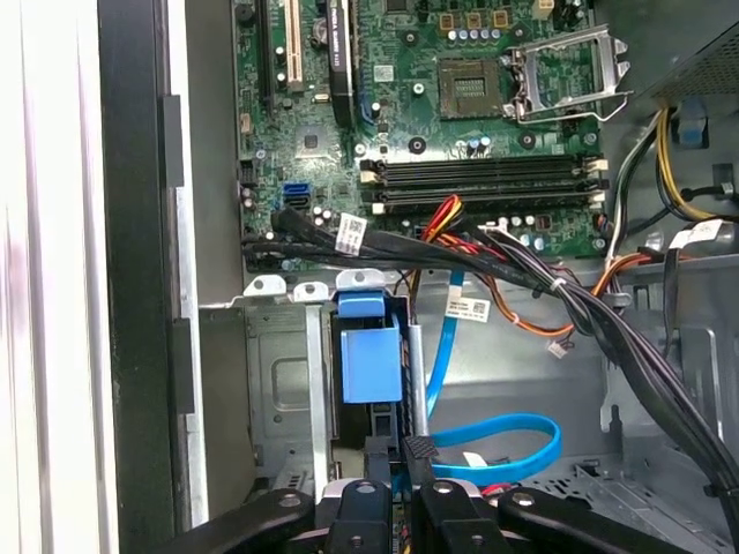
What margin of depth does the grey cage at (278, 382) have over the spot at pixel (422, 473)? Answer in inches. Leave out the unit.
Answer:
7.2
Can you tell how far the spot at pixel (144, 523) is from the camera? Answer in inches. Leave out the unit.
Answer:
5.7
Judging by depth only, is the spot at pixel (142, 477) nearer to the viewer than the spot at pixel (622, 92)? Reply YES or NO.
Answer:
YES
